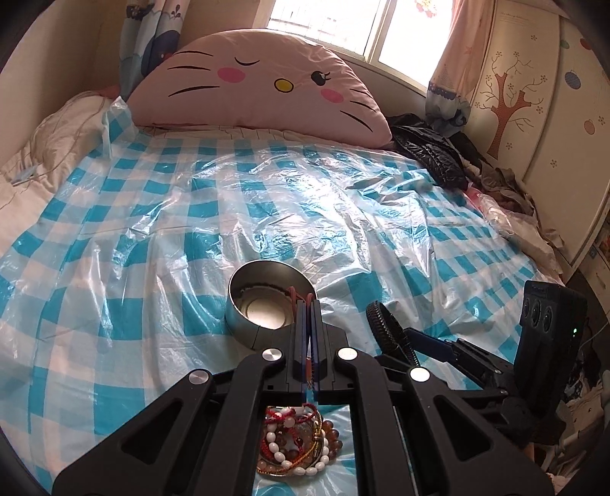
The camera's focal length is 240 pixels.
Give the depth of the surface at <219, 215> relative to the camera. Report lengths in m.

0.382 m from the camera.

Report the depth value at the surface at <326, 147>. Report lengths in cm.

That's 79.4 cm.

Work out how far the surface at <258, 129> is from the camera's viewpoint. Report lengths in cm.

77.4 cm from the camera.

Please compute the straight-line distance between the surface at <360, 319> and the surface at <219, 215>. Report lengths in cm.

roughly 27.9 cm

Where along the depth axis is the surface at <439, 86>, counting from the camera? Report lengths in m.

Roughly 0.952 m from the viewpoint.

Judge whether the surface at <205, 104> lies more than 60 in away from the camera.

No

